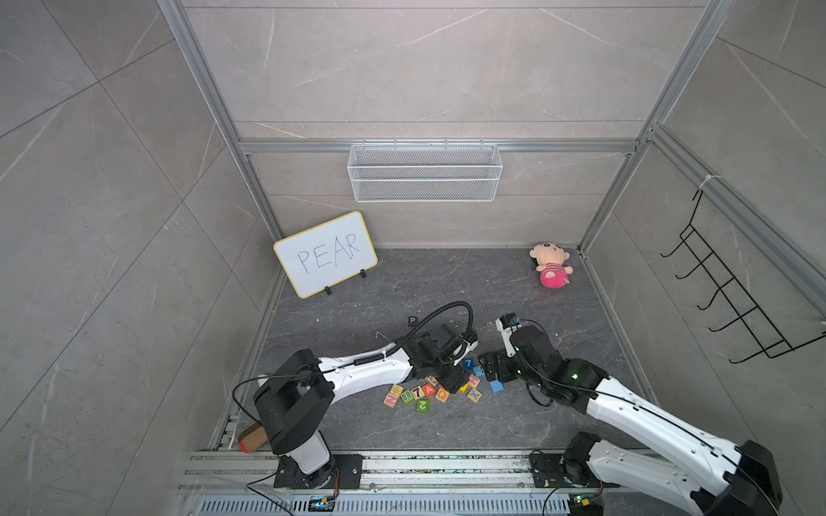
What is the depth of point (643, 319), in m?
0.98
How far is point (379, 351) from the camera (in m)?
0.57
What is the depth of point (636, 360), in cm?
98.9
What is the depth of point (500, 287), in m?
1.12
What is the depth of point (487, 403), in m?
0.86
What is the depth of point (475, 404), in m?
0.85
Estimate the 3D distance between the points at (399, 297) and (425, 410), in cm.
38.7
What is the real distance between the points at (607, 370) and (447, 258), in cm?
62.9
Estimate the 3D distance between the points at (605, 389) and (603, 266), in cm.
81.0
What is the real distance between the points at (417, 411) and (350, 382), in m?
0.42
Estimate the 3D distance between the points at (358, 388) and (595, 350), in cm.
78.6
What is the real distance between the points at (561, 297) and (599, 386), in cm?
60.1
